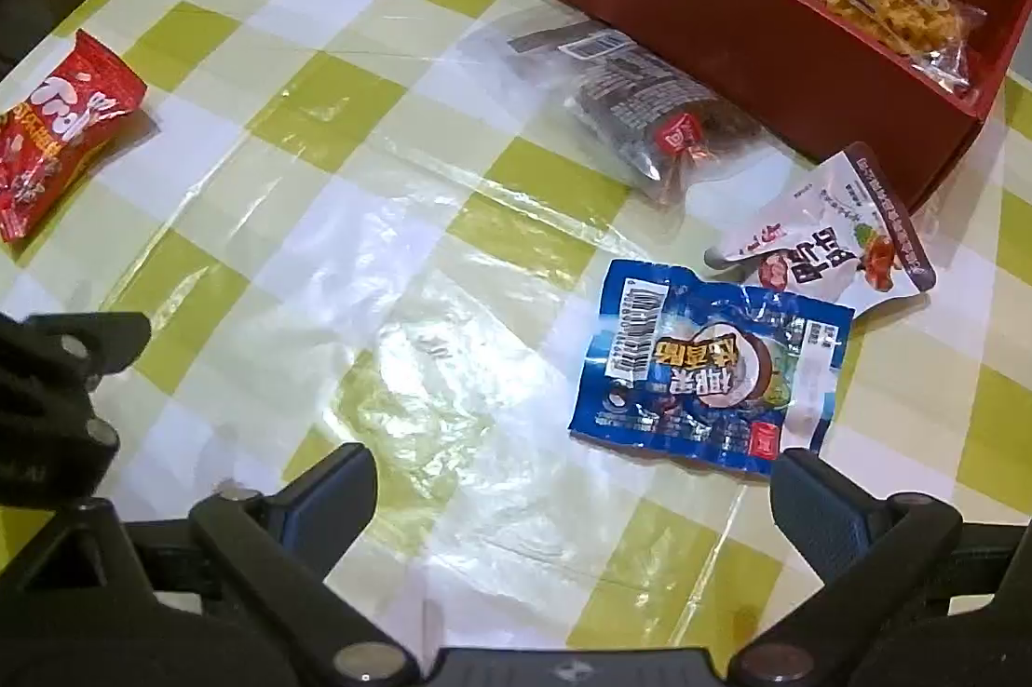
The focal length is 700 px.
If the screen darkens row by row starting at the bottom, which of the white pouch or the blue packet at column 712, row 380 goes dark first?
the blue packet

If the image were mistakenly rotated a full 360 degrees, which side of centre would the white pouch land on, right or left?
right

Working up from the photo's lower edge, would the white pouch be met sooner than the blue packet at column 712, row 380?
no

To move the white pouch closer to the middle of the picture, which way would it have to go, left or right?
left

